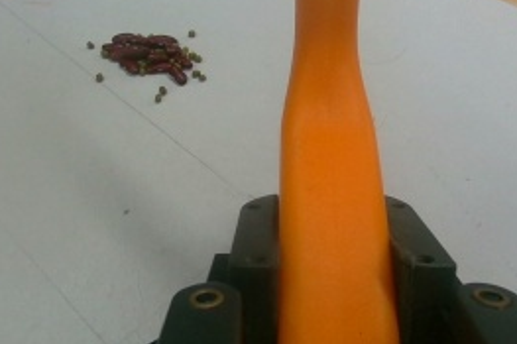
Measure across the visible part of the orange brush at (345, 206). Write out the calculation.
True span ≈ 2.2 cm
Endpoints: (280, 206), (384, 206)
Apparent span = 384 − 280 = 104 px
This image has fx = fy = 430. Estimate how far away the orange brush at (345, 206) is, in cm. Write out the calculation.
Depth = focal length × true span / apparent span = 430 × 2.2 / 104 = 9.1 cm
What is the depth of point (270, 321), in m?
0.079
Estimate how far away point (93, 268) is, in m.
0.190
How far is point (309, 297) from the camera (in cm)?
8.0
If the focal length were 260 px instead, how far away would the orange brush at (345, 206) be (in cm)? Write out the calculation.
Depth = focal length × true span / apparent span = 260 × 2.2 / 104 = 5.5 cm
